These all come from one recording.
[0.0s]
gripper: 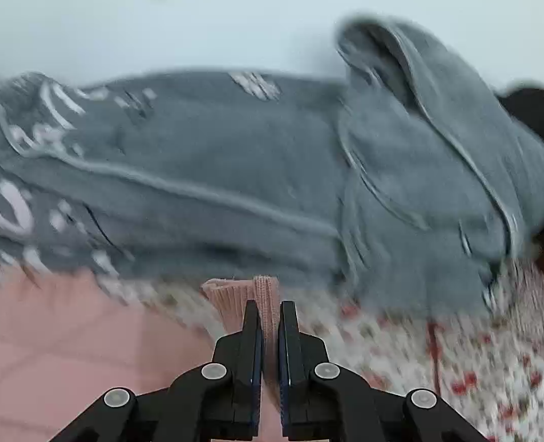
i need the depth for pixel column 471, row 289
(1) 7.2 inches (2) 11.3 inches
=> (2) 11.3 inches
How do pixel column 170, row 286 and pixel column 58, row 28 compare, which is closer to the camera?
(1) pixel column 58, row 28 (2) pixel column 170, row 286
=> (2) pixel column 170, row 286
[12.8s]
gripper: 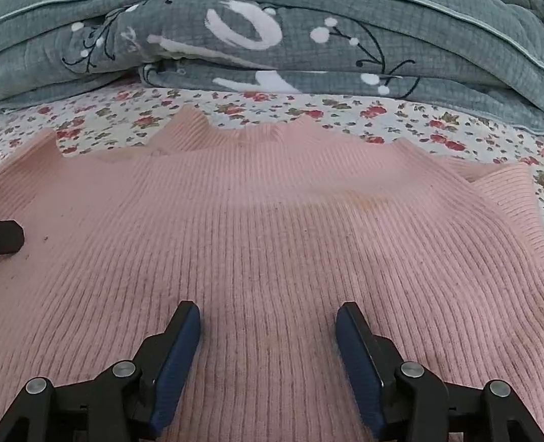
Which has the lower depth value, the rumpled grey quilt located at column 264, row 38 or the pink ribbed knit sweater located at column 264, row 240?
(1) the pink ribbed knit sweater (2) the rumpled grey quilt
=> (1) the pink ribbed knit sweater
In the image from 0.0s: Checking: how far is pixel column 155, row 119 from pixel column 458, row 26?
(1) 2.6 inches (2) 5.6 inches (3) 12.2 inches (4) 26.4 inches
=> (4) 26.4 inches
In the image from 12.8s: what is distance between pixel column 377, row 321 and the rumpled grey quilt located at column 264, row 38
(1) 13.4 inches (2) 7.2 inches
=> (1) 13.4 inches
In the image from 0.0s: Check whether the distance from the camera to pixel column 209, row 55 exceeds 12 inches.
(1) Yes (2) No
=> (1) Yes
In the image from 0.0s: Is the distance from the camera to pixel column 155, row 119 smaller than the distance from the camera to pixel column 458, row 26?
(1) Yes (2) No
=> (1) Yes
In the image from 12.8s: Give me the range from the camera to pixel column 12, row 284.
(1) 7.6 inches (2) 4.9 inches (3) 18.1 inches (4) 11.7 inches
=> (2) 4.9 inches
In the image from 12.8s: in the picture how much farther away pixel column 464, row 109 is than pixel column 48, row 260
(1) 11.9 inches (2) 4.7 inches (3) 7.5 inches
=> (3) 7.5 inches
